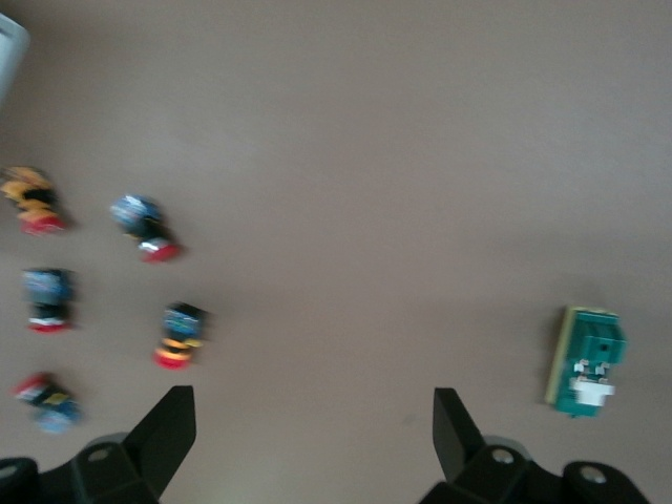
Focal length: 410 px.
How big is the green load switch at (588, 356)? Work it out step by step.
True size ≈ 12.5 cm
Opposite edges: (574, 416), (600, 309)
Size in the image = √((600 - 574)² + (416 - 309)²) = 110 px
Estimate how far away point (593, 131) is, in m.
0.432
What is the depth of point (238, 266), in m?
0.490
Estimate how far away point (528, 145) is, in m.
0.440
